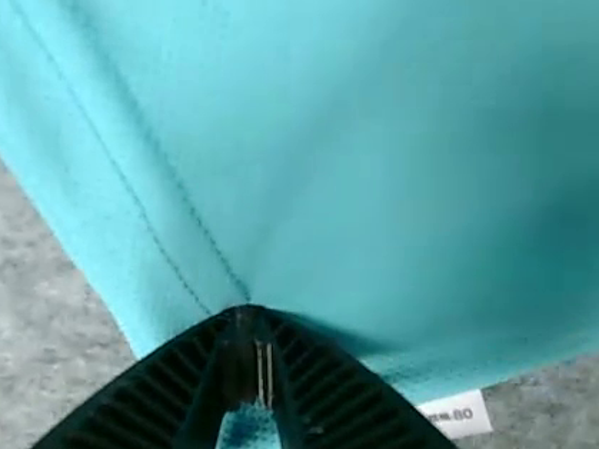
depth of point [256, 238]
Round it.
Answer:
I'd estimate 11 cm.
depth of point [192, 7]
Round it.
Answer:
I'd estimate 9 cm.
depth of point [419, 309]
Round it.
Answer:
I'd estimate 12 cm.
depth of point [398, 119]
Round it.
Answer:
I'd estimate 10 cm.
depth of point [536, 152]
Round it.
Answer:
I'd estimate 11 cm.
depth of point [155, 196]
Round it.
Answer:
I'd estimate 11 cm.
